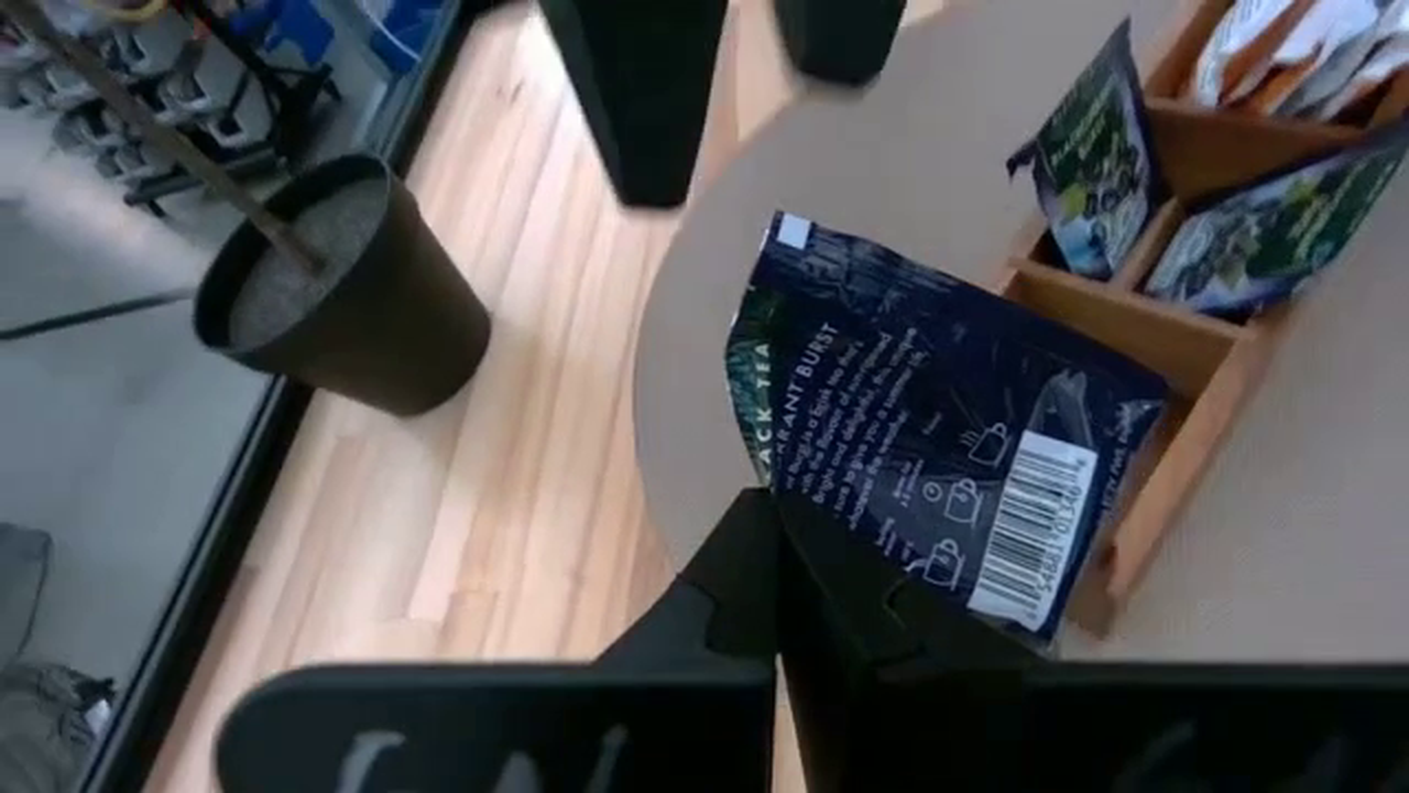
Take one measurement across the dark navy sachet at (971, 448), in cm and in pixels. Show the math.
Physical size: about 6.7 cm
Endpoints: (732, 333), (1113, 516)
Size in the image = sqrt((1113 - 732)^2 + (516 - 333)^2) = 423 px
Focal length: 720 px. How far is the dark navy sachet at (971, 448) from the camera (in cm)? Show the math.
Distance = focal length * physical size / size in the image = 720 * 6.7 / 423 = 11.4 cm
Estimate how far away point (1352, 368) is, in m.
0.221
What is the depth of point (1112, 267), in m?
0.243
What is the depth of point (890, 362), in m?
0.105
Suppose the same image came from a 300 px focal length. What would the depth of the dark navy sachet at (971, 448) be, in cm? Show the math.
Distance = focal length * physical size / size in the image = 300 * 6.7 / 423 = 4.8 cm
